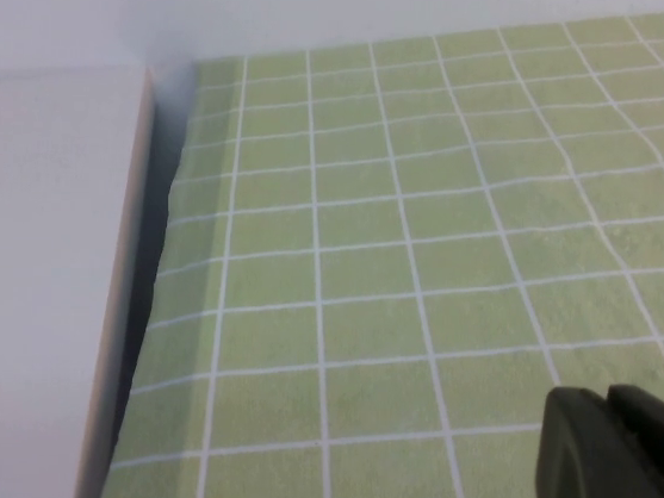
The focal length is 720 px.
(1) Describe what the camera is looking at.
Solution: The view shows a flat green surface marked with a grid of pale lines. A plain whitish slab or panel runs along the left side, and a dark object, likely part of the gripper, pokes in at the lower right corner.
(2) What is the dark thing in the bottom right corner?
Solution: It looks like the tips of the robot's own gripper.
(3) I need to know which is nearer the camera, the spot at pixel (x=591, y=44) or the flat white panel at (x=32, y=297).
Solution: The flat white panel at (x=32, y=297).
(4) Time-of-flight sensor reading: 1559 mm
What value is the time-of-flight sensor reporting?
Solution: The time-of-flight sensor is reporting 1559 mm.
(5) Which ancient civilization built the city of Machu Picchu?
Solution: Machu Picchu was built by the Inca civilization in the 15th century.
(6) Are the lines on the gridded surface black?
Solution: No, they are pale, close to white.
(7) how far apart the spot at pixel (x=270, y=18) and the flat white panel at (x=32, y=297)
Round it.
Solution: About 30 cm.
